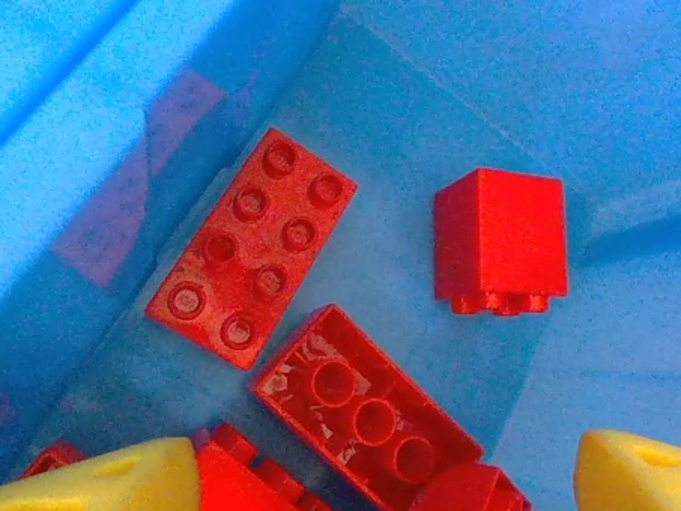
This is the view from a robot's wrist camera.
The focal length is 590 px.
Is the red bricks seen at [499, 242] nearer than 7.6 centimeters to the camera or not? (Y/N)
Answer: N
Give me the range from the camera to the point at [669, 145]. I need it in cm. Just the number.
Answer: 17.7
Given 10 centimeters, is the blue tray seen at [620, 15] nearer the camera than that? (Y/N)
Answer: N
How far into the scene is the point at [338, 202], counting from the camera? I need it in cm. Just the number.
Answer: 17.7
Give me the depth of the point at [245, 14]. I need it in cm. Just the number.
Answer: 9.0
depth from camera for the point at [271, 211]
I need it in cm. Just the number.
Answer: 17.2
